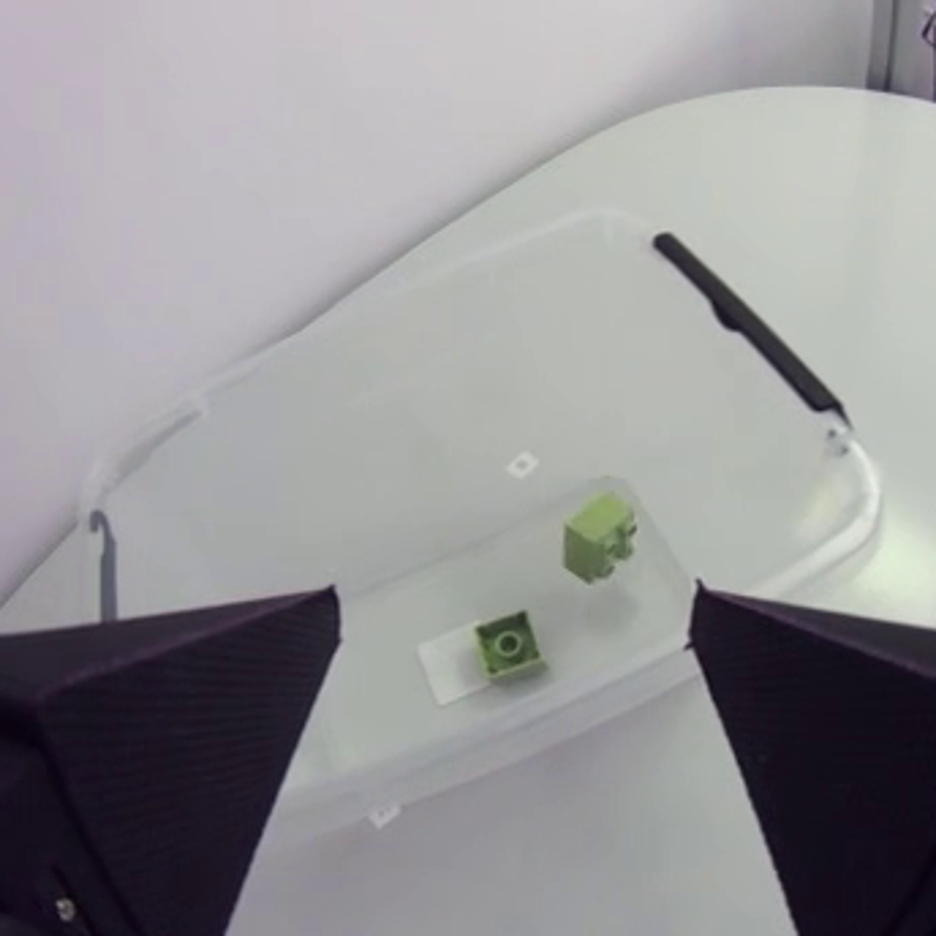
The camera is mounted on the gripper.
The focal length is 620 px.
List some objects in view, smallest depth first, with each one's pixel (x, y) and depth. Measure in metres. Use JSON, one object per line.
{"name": "green toy block", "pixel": [599, 537], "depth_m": 0.309}
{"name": "clear plastic container", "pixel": [423, 450], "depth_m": 0.312}
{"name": "green toy block", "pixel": [507, 646], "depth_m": 0.324}

